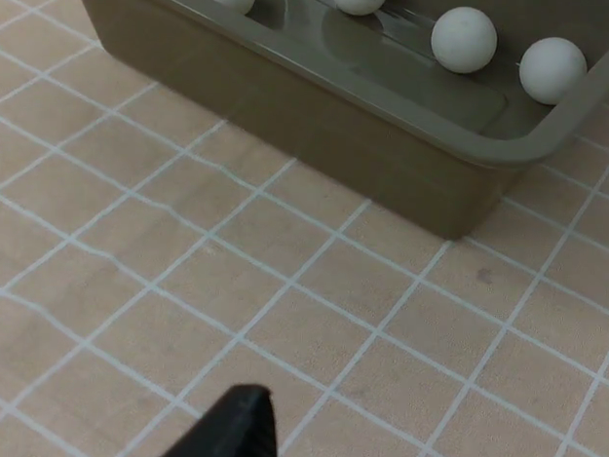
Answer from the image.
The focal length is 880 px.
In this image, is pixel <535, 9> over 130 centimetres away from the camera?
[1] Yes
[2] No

2

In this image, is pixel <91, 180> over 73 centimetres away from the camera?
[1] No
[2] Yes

1

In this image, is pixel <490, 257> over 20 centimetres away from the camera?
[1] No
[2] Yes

2

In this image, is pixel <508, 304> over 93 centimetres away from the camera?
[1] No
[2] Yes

1

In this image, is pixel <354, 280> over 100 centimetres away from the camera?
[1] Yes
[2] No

2

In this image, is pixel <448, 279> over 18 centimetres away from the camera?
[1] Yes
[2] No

1

